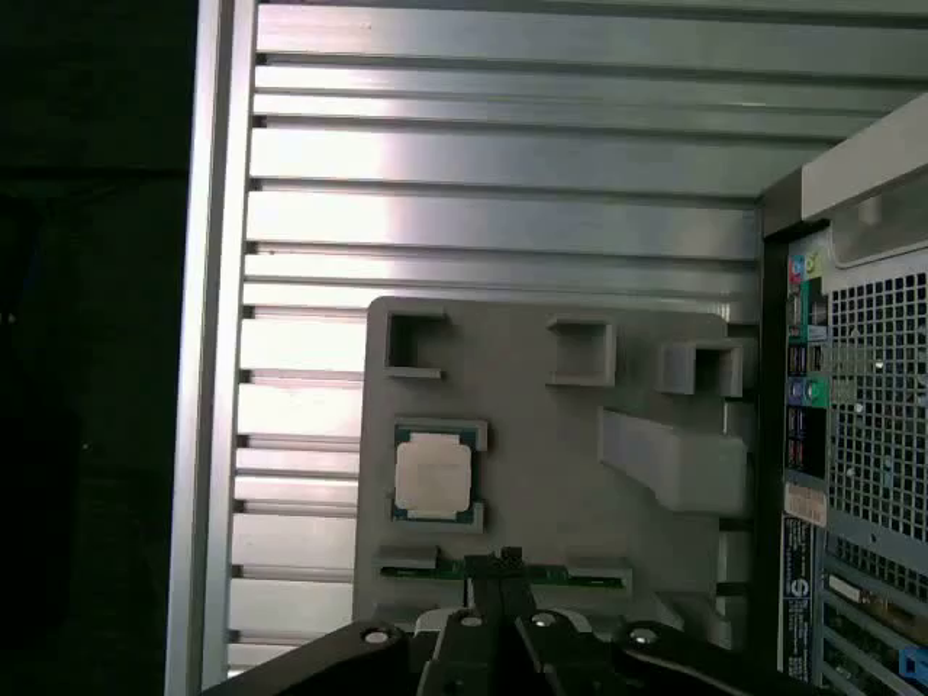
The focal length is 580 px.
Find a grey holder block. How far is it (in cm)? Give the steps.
Location: (693, 470)
Opposite edges: (663, 506), (680, 428)
Size in pixels = √((680 − 663)² + (506 − 428)²) = 80 px
Physical size ≈ 2.9 cm
Depth = focal length × physical size / size in pixels = 580 × 2.9 / 80 = 21.0 cm
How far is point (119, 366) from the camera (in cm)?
119.6
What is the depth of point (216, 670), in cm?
34.8
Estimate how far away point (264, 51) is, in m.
0.36
